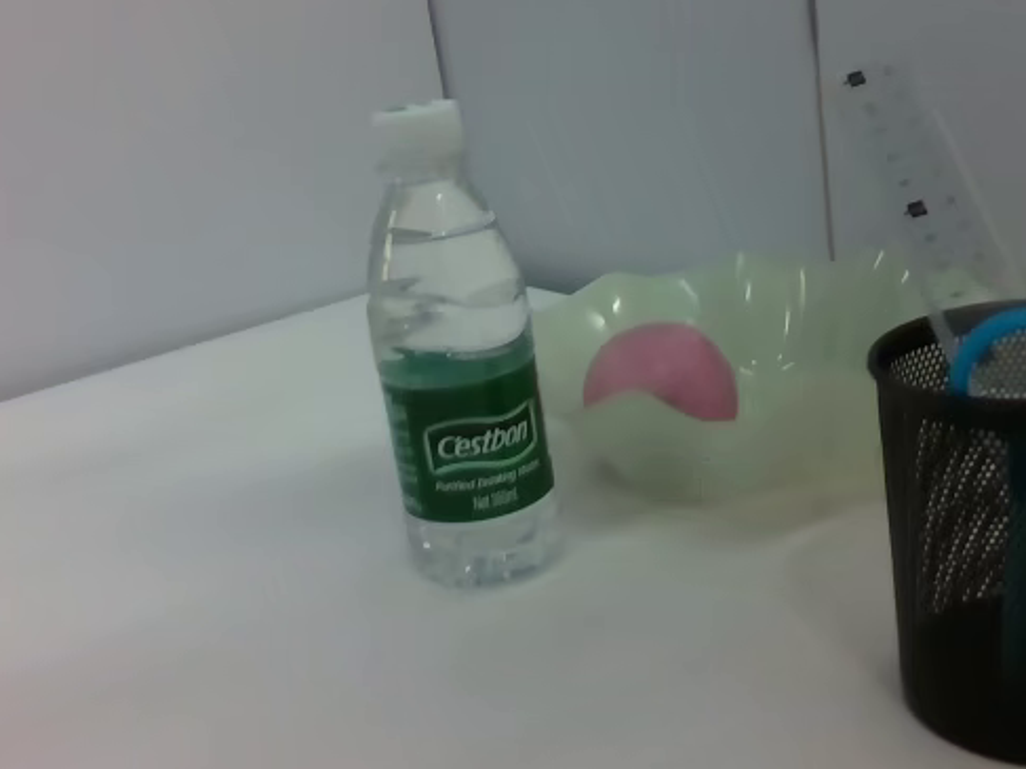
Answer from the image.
the bottle grip opening (centimetres): 6
the bottle max extent (centimetres): 18
